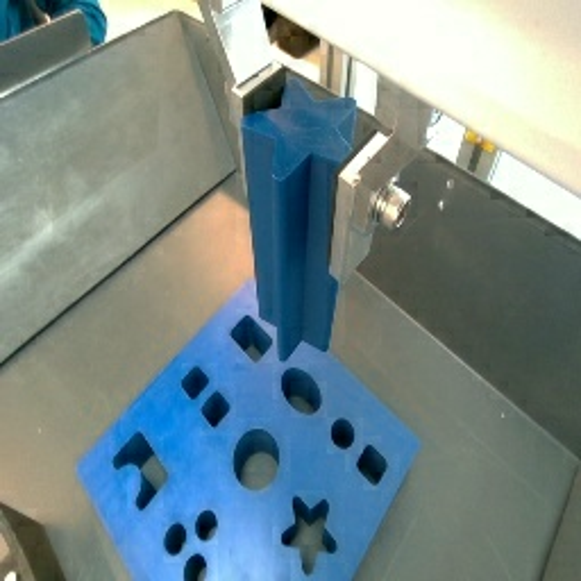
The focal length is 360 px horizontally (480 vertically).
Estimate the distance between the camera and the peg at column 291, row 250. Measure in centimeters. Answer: 13.4 cm
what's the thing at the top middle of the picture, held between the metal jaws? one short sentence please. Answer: it's a long star-shaped peg.
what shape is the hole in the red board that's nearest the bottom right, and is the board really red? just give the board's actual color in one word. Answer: blue
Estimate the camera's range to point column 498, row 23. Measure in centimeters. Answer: 6.4 cm
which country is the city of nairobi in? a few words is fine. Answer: it's in kenya
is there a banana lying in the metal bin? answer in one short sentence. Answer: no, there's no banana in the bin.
